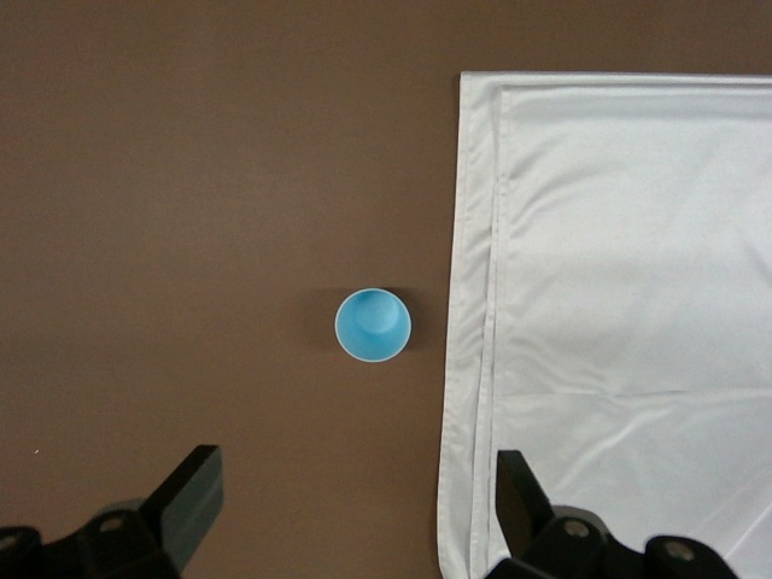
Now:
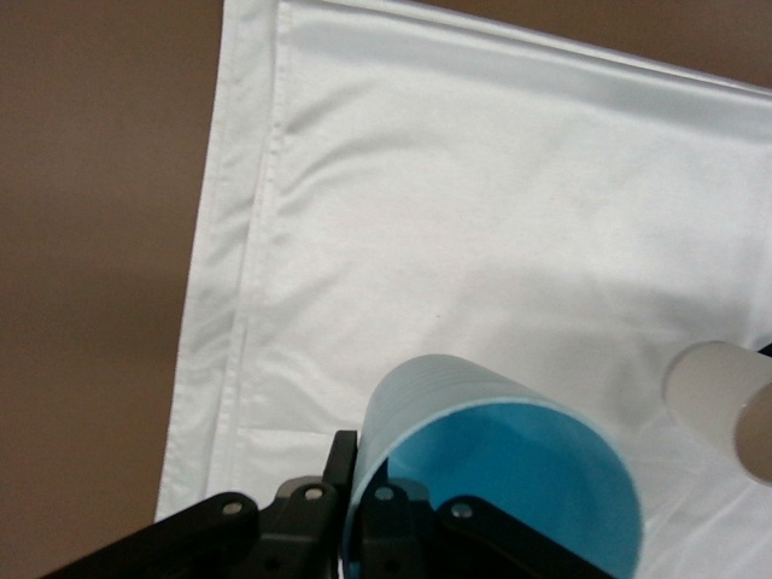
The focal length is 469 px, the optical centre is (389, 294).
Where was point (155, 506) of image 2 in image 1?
[438, 462]
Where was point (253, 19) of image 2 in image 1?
[479, 106]
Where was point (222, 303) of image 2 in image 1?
[475, 307]
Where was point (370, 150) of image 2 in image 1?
[571, 181]
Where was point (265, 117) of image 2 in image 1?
[494, 171]
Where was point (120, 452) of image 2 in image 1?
[410, 426]
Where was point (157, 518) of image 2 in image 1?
[441, 471]
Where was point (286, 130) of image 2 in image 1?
[510, 177]
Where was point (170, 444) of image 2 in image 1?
[446, 415]
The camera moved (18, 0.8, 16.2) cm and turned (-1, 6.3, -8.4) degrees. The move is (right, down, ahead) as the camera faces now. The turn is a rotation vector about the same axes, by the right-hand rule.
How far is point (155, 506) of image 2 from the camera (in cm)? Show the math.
Match in image 1: (438, 462)
Lens distortion: small
With the camera's turn undone = (438, 462) rotated by (1, -6.3, 8.4) degrees = (362, 454)
Disparity in x = 362 - 155 = 207 px
Pixels from centre = 362 - 389 = -27 px
Depth = (focal length × move right - pixels from centre × move ahead) / disparity = (469 × 18 - (-27) × 16.2) / 207 = (8442 - (-437.4)) / 207 = 8879.4 / 207 = 42.9 cm
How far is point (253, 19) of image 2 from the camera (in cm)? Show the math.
Match in image 1: (479, 106)
Lens distortion: small
With the camera's turn undone = (479, 106) rotated by (1, -6.3, 8.4) degrees = (454, 111)
Disparity in x = 454 - 253 = 201 px
Pixels from centre = 454 - 389 = 65 px
Depth = (focal length × move right - pixels from centre × move ahead) / disparity = (469 × 18 - 65 × 16.2) / 201 = (8442 - 1053) / 201 = 7389 / 201 = 36.8 cm
